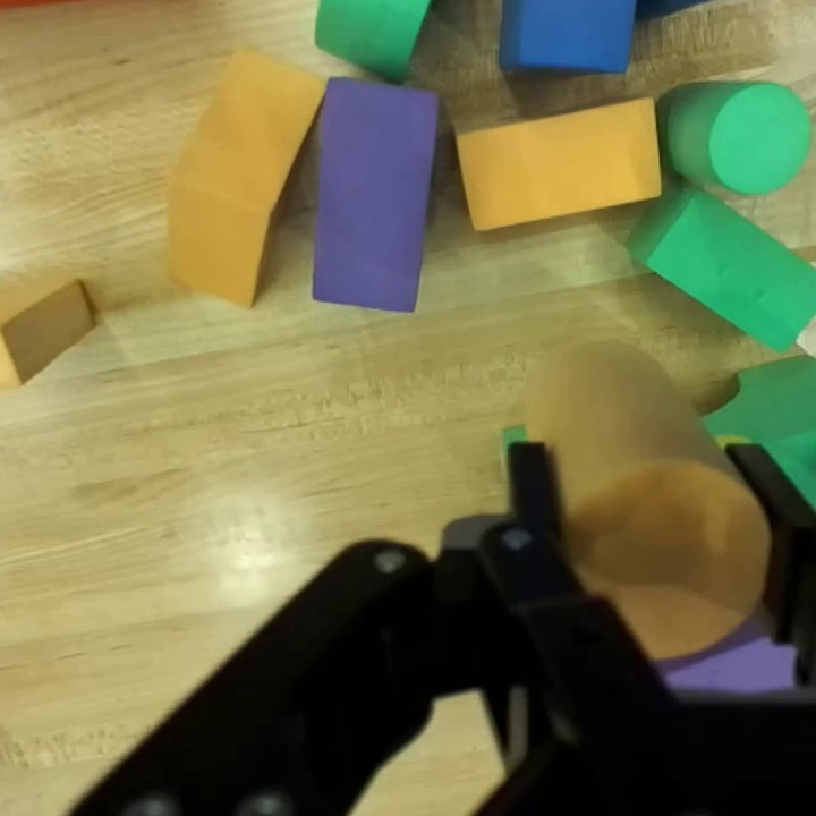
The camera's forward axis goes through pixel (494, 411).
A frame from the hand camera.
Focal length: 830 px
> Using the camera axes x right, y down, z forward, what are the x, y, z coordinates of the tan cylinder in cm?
2.9, 2.1, 13.4
